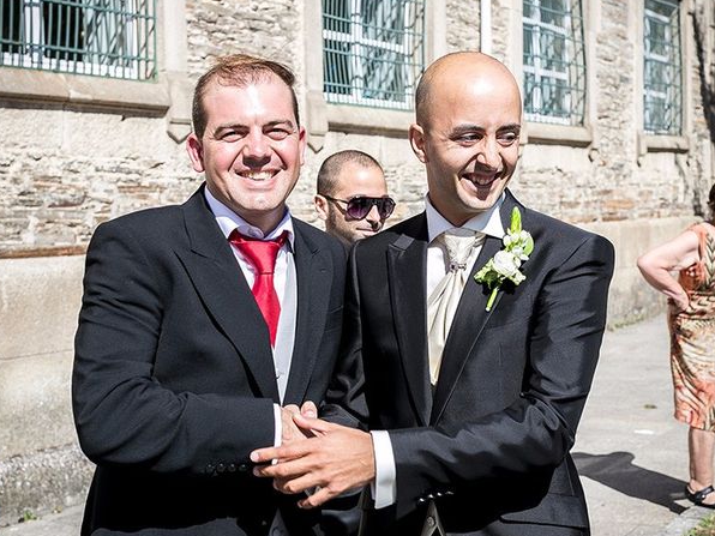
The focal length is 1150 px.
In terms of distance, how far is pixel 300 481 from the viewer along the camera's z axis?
258cm

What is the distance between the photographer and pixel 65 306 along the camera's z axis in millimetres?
7062

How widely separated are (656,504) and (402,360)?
4.84m

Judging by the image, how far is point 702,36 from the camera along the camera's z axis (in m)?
18.5

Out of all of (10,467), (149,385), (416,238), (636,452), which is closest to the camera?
(149,385)

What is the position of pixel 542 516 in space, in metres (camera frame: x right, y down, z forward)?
(0.45, 0.60, 2.79)

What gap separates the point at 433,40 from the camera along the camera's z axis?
37.5 ft

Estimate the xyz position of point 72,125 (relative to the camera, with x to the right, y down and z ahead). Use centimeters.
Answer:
(-177, -89, 715)

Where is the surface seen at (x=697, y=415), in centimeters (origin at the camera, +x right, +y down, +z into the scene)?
(206, 89, 700)

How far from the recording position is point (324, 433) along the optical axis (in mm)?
2646

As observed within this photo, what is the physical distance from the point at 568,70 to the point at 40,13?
9.00 m

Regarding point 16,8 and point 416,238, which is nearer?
point 416,238

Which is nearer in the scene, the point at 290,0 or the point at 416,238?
the point at 416,238

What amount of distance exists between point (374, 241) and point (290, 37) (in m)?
6.42

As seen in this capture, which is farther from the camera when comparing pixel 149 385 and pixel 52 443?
pixel 52 443

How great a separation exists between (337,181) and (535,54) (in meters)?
8.78

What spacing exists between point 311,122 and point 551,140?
207 inches

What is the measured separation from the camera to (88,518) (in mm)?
2797

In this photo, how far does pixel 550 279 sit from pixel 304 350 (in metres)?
0.63

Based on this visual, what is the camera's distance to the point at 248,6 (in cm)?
871

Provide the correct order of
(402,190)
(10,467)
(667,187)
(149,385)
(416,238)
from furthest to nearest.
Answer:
(667,187)
(402,190)
(10,467)
(416,238)
(149,385)

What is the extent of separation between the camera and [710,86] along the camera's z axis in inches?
745

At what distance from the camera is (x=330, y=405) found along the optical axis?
2970 mm
